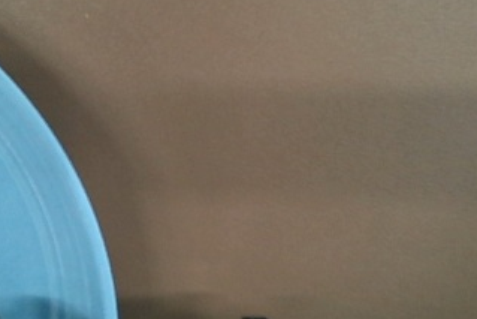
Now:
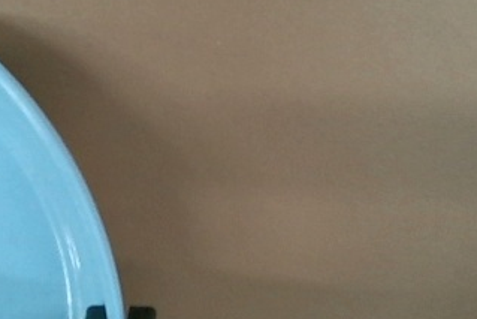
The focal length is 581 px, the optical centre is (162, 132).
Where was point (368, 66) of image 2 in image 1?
[273, 36]
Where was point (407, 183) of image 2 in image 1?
[332, 178]
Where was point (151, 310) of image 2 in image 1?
on the gripper
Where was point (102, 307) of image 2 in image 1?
on the gripper
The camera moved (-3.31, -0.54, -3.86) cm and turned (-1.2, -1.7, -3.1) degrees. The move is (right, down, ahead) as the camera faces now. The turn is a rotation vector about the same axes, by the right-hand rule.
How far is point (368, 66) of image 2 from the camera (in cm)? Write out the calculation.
In image 1: (273, 36)
Lens distortion: small
With the camera's turn undone = (273, 36) rotated by (1.2, 1.7, 3.1) degrees = (297, 29)
Shift in x = 297 - 368 = -71 px
Pixels from centre = 297 - 162 = 135 px
Depth = (focal length * move right - pixels from centre * move ahead) / shift = (581 * (-3.31) - 135 * (-3.86)) / (-71) = (-1923.11 - (-521.1)) / (-71) = -1402.01 / (-71) = 19.7 cm
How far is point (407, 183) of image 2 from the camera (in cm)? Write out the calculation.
In image 1: (332, 178)
Lens distortion: small
With the camera's turn undone = (332, 178) rotated by (1.2, 1.7, 3.1) degrees = (348, 176)
Shift in x = 348 - 407 = -59 px
Pixels from centre = 348 - 162 = 186 px
Depth = (focal length * move right - pixels from centre * move ahead) / shift = (581 * (-3.31) - 186 * (-3.86)) / (-59) = (-1923.11 - (-717.96)) / (-59) = -1205.15 / (-59) = 20.4 cm
